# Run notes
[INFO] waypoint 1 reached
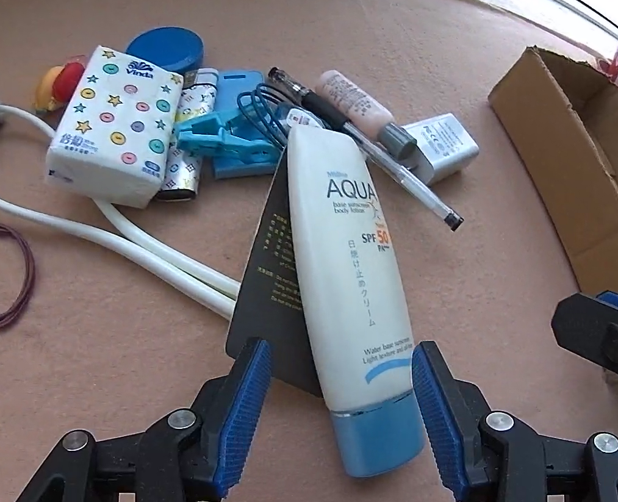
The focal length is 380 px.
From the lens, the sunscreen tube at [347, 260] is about 14 cm away.
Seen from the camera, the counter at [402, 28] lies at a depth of 28 cm.
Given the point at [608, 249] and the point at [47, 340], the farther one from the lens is the point at [608, 249].
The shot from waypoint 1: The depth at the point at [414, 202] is 21 cm.
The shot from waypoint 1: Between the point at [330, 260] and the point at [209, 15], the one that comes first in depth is the point at [330, 260].
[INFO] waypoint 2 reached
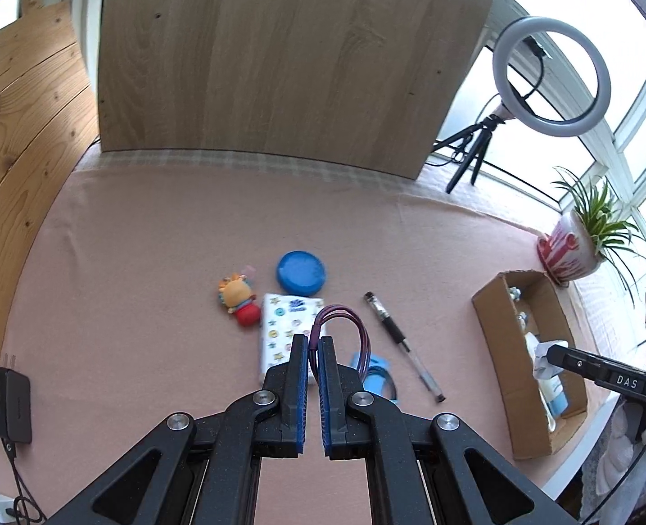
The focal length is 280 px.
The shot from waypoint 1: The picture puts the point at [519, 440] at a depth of 7 cm.
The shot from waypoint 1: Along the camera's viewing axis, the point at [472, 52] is 30 cm out.
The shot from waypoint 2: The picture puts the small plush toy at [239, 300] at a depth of 24 cm.
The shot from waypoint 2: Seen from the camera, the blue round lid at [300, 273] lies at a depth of 28 cm.
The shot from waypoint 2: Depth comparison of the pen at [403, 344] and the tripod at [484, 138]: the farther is the tripod.
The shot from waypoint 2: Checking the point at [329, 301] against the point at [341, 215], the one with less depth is the point at [329, 301].
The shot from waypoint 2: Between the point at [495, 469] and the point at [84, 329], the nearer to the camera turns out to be the point at [495, 469].
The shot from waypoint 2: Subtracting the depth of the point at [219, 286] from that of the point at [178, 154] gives 9 cm.
